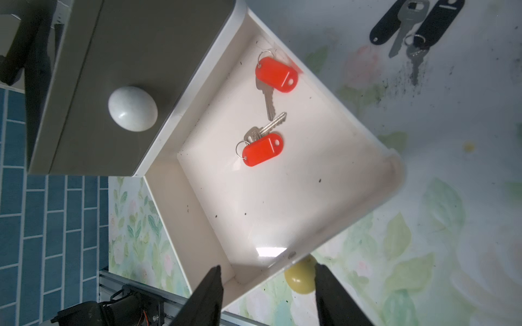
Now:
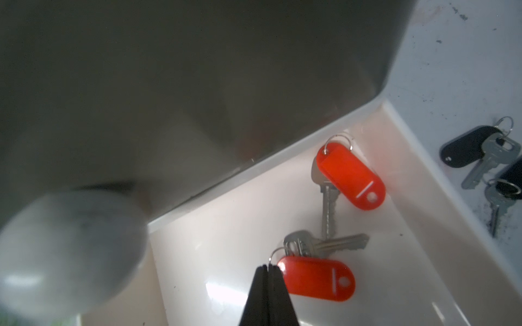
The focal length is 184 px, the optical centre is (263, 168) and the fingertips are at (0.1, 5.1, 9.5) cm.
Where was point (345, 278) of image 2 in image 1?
[277, 140]
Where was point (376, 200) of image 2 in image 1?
[293, 83]
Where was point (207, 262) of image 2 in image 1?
[212, 165]
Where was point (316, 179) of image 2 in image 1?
[259, 87]
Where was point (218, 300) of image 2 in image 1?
[222, 181]
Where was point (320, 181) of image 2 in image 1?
[261, 87]
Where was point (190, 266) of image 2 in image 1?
[207, 171]
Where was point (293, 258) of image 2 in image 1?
[249, 145]
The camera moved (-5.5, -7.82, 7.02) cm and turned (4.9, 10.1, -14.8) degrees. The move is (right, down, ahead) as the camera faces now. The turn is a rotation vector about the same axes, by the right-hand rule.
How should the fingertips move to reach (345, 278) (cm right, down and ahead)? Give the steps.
In image 1: (277, 140)
Lens distortion: small, but non-square pixels can throw off triangulation
Depth ≈ 11.8 cm
Right of the camera ≈ 5.3 cm
Down from the camera ≈ 6.6 cm
From the fingertips = (right, down, depth) − fingertips = (5.3, 6.6, 11.8) − (0.1, 5.1, 9.5) = (5.2, 1.5, 2.3) cm
Between the fingers? no
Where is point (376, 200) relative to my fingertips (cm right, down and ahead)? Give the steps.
In image 1: (293, 83)
Lens distortion: small
Corrected for the turn = (293, 83) rotated by (-4.9, -10.1, 14.8) degrees = (278, 109)
Parallax in x = 278 − 376 = -98 px
Pixels from centre = 278 − 263 = 15 px
Depth = (focal length × move right − pixels from centre × move ahead) / parallax = (184 × (-5.5) − 15 × 7.02) / (-98) = (-1012 − 105.3) / (-98) = -1117.3 / (-98) = 11.4 cm
Right of the camera ≈ 7.0 cm
Down from the camera ≈ 1.8 cm
From the fingertips = (right, down, depth) − fingertips = (7.0, 1.8, 11.4) − (0.1, 5.1, 9.5) = (6.9, -3.3, 1.9) cm
Between the fingers? no
